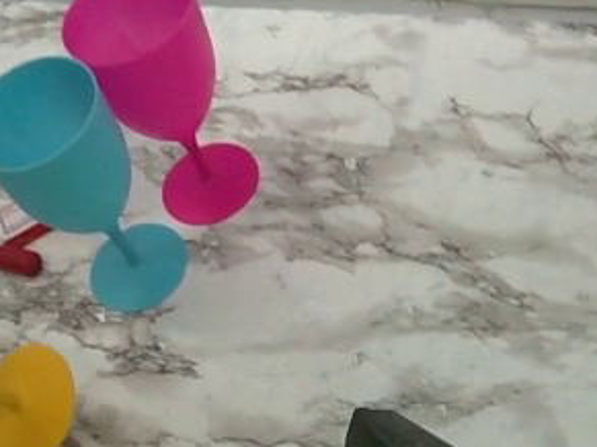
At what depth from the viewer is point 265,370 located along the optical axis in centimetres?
50.5

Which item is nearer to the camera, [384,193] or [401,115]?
[384,193]

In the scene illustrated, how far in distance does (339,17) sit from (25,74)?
289 mm

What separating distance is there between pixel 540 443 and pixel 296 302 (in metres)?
0.169

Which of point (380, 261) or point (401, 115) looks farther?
point (401, 115)

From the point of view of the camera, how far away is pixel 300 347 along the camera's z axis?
0.509 metres

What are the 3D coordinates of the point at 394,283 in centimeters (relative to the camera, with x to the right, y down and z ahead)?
(5.9, 3.9, 52.4)

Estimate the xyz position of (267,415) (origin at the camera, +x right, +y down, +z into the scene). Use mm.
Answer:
(-19, 117, 487)

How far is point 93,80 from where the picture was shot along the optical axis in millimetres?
442

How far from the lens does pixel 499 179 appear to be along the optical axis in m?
0.553

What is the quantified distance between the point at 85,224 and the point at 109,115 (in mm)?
69

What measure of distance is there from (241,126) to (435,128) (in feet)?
0.470

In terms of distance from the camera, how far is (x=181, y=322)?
0.538 meters

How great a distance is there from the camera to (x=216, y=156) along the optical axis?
612mm

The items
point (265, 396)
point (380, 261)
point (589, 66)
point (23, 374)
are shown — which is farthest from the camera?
point (589, 66)

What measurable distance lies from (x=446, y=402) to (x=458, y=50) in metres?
0.276

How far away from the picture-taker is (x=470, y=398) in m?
0.470

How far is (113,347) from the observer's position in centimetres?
53.7

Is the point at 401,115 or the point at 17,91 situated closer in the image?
the point at 17,91

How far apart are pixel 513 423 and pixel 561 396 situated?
0.030 meters

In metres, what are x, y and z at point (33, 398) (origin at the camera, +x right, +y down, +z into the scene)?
(-0.153, 0.101, 0.446)

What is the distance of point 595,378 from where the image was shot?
46.4 cm

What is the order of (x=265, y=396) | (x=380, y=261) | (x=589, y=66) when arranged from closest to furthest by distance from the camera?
1. (x=265, y=396)
2. (x=380, y=261)
3. (x=589, y=66)
